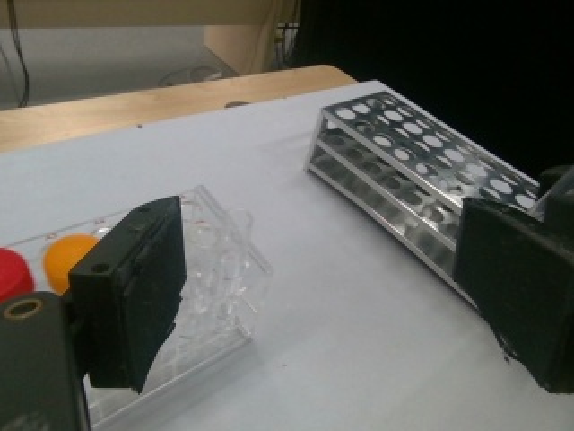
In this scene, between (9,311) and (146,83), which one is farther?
(146,83)

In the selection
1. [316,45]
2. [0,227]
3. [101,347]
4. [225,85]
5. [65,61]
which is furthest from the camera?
[65,61]

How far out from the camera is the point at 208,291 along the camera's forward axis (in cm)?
19.7

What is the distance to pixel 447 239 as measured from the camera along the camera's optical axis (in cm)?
31.1

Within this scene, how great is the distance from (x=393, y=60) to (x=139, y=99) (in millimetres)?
953

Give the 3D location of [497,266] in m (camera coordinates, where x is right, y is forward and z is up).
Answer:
(0.046, 0.086, -0.011)

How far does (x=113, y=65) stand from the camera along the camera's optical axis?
1.87 metres

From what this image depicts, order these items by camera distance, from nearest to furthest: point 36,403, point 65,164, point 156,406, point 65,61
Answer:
point 36,403, point 156,406, point 65,164, point 65,61

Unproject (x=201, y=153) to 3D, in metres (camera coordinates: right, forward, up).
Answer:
(-0.086, 0.391, 0.062)

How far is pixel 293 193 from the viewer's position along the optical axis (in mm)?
379

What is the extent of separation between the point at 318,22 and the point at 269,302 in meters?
1.39

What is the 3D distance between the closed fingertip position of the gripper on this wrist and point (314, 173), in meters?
0.30

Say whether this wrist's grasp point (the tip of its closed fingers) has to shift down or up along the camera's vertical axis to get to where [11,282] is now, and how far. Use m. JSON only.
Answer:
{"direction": "down", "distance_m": 0.018}

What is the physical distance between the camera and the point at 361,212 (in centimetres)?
38.1

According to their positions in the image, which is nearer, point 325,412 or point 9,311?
point 9,311

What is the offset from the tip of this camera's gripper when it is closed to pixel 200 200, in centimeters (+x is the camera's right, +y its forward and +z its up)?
(-6.1, 12.8, 1.1)

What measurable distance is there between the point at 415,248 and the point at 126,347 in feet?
1.00

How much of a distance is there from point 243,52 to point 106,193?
72.04 inches

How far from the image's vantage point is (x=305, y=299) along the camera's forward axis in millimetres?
293

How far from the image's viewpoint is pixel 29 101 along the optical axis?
1.51 m

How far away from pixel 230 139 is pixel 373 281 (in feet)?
0.70

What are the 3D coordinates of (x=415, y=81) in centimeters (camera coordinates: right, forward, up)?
(38.0, 116.0, 39.7)

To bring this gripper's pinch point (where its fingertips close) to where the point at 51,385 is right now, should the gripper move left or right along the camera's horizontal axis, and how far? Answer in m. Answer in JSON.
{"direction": "left", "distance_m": 0.037}

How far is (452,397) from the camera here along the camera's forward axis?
26.1 centimetres

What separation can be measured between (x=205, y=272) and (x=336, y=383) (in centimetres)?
11.7

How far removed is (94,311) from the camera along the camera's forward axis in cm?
6.4

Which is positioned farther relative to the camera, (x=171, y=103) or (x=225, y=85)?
(x=225, y=85)
